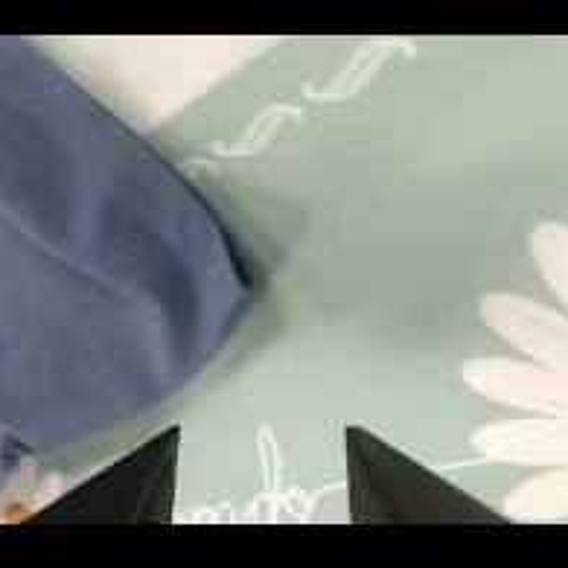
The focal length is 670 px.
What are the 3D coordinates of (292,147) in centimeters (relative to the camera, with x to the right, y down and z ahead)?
(0.3, -4.2, 20.7)

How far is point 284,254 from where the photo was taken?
0.22 m

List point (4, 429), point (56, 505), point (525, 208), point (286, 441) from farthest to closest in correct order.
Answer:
1. point (4, 429)
2. point (286, 441)
3. point (525, 208)
4. point (56, 505)

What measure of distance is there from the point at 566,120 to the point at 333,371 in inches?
4.04

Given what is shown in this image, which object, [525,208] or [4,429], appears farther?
[4,429]

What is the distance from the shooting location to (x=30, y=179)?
0.27m

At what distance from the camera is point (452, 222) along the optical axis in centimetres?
18.9

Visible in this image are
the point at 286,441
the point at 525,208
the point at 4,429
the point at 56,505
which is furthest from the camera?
the point at 4,429

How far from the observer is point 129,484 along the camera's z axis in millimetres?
145

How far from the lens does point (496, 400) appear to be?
19.6 centimetres

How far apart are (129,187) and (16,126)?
0.06 metres

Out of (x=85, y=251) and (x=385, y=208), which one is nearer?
(x=385, y=208)

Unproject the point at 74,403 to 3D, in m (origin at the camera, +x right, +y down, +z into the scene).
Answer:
(-0.097, 0.055, 0.303)

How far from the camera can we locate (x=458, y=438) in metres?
0.21

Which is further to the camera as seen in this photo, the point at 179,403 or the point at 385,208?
the point at 179,403

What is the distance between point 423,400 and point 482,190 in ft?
0.22

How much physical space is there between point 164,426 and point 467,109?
17.3 cm

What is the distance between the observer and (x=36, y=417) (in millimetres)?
321

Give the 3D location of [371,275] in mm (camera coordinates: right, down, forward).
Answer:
(27, -3, 206)

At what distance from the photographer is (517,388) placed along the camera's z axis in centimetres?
19.2

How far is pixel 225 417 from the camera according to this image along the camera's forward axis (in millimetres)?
256

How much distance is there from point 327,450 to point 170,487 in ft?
0.24

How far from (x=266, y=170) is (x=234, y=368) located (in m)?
0.08
